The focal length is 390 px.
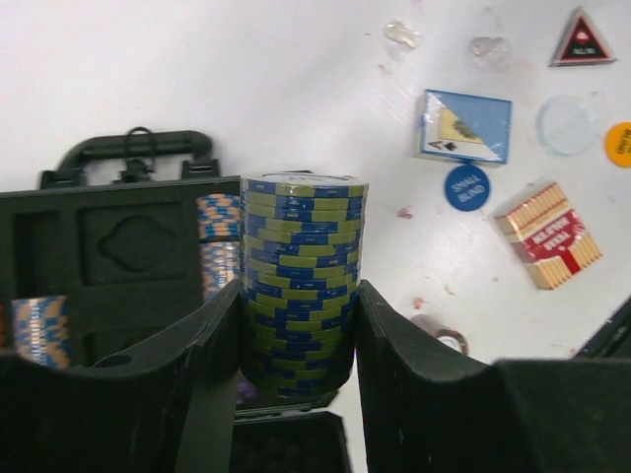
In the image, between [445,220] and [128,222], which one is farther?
[445,220]

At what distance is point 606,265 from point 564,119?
16.3 cm

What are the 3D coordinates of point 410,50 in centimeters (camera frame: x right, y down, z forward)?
(9.7, -20.1, 40.4)

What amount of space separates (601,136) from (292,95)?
0.337 metres

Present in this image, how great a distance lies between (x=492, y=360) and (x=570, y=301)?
106mm

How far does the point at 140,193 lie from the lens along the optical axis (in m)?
0.331

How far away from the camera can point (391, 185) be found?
0.399 metres

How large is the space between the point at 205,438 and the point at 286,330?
34 millimetres

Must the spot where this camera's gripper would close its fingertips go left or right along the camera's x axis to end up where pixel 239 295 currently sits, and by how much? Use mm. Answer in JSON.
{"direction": "left", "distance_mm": 20}

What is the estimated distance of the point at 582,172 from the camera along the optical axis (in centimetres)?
41.1

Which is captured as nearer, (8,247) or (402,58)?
(8,247)

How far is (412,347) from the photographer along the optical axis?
0.083 metres

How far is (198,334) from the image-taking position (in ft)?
0.303

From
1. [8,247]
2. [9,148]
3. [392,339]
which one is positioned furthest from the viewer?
[9,148]

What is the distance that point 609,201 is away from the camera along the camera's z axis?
413 millimetres

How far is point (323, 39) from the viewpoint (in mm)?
399

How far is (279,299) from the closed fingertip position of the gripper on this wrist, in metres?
0.039

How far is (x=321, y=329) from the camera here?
0.370ft

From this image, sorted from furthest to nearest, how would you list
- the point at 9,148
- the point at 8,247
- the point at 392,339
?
the point at 9,148, the point at 8,247, the point at 392,339

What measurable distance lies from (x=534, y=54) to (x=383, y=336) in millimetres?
449

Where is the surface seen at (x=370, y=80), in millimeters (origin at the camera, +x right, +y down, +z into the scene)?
(54, -168, 401)

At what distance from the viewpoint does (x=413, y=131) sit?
40.2 cm

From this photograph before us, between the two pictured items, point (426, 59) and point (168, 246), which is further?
point (426, 59)

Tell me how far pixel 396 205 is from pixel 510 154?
13.5 centimetres

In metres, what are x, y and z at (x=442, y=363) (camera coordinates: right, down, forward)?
(0.023, 0.023, 0.072)

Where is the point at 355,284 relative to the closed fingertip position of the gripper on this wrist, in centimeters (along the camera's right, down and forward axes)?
(1.8, -0.5, -3.0)

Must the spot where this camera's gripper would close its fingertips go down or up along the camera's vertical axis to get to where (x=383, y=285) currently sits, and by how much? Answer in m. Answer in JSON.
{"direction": "down", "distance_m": 0.026}
